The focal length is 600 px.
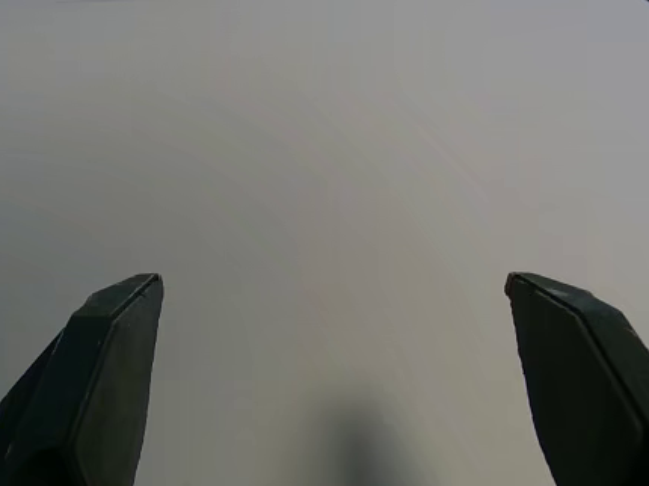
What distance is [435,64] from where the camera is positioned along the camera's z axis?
0.325 m

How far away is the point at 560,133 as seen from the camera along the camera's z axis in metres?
0.269

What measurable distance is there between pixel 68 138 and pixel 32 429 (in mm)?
219

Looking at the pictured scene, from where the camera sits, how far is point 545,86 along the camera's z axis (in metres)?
0.304

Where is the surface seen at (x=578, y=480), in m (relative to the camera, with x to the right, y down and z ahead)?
(0.040, 0.038, 0.095)

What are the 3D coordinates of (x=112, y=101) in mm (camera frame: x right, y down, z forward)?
(-105, -70, 291)

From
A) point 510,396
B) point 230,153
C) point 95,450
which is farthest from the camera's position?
point 230,153

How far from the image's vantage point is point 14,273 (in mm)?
194

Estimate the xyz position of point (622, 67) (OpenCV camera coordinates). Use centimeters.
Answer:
(15.6, -9.2, 32.4)

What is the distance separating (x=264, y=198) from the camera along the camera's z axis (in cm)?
23.0

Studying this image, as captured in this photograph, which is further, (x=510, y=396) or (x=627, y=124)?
(x=627, y=124)

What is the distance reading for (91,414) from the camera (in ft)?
0.256

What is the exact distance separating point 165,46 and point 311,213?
183 millimetres

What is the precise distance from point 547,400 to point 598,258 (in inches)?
4.50

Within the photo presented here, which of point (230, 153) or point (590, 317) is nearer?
point (590, 317)

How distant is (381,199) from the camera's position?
0.230 metres

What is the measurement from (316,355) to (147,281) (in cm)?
7.4

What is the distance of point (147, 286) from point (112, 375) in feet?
0.078

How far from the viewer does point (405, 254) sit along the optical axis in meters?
0.206

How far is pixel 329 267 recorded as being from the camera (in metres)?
0.200

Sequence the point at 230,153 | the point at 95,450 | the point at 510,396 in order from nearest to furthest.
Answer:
the point at 95,450
the point at 510,396
the point at 230,153

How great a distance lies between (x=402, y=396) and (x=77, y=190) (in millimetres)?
152

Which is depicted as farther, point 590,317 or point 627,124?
point 627,124
